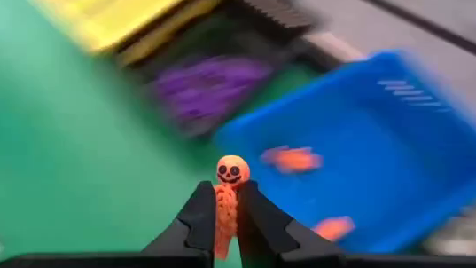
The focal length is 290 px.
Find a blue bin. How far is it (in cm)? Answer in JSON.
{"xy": [356, 153], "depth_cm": 23.7}
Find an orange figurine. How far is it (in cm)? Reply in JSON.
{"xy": [225, 202], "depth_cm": 9.8}
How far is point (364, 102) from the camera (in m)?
0.248
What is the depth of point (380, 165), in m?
0.230
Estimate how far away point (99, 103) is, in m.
0.298
